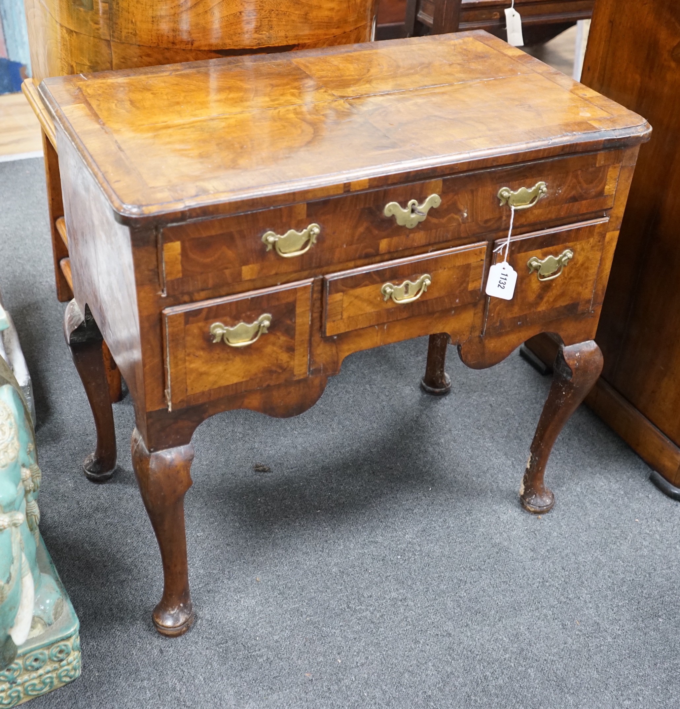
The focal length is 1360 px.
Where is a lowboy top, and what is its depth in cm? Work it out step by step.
Location: (320, 124)
Edges: (74, 141), (644, 120)
Span in pixels = √((644 - 74)² + (141 - 120)²) = 570 px
Physical span ≈ 80.2 cm
Distance = focal length · physical span / span in pixels = 1360 · 80.2 / 570 = 191.4 cm
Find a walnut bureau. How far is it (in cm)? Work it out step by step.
Location: (325, 234)
Edges: (69, 302), (648, 132)
Span in pixels = √((648 - 69)² + (302 - 132)²) = 603 px
Physical span ≈ 84.3 cm
Distance = focal length · physical span / span in pixels = 1360 · 84.3 / 603 = 190.1 cm
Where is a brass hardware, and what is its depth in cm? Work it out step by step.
Location: (241, 332)
Edges: (213, 336), (271, 323)
Span in pixels = √((271 - 213)² + (336 - 323)²) = 59 px
Physical span ≈ 7.9 cm
Distance = focal length · physical span / span in pixels = 1360 · 7.9 / 59 = 182.1 cm
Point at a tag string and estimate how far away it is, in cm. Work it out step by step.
Location: (507, 240)
Edges: (503, 262), (513, 207)
Span in pixels = √((513 - 503)² + (262 - 207)²) = 56 px
Physical span ≈ 8.1 cm
Distance = focal length · physical span / span in pixels = 1360 · 8.1 / 56 = 196.7 cm
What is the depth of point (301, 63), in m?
2.10
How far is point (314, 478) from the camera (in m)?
2.39
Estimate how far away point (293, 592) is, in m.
2.17
